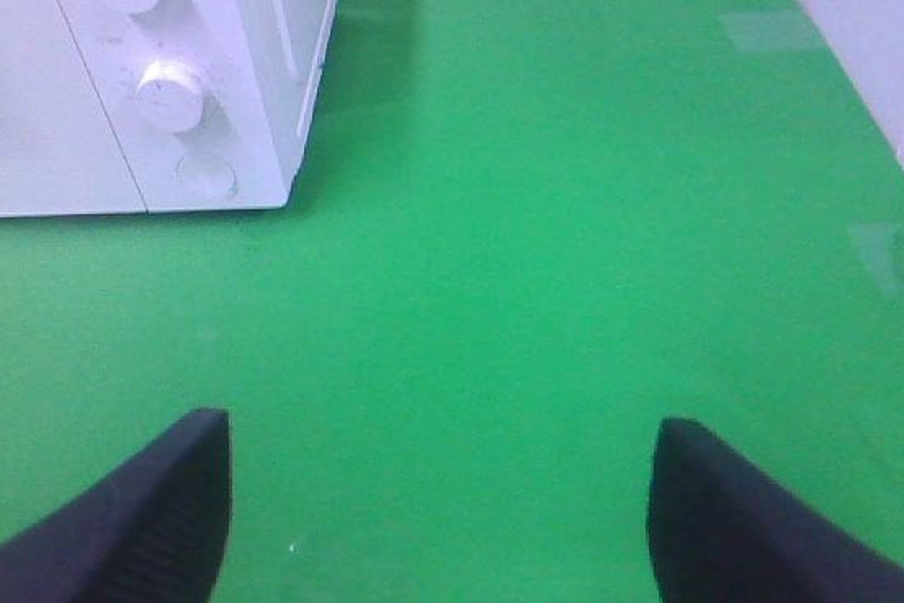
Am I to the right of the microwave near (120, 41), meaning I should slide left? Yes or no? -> yes
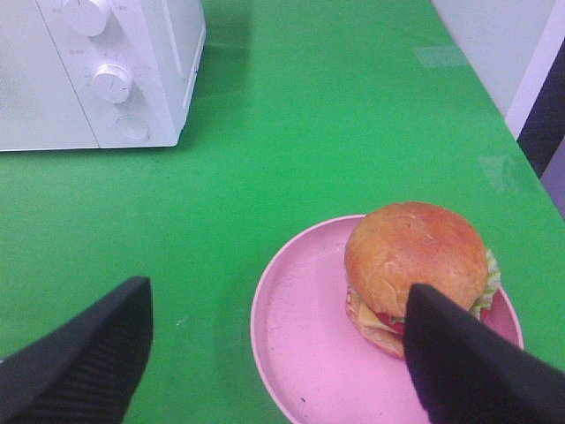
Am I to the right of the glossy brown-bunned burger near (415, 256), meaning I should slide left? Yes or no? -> no
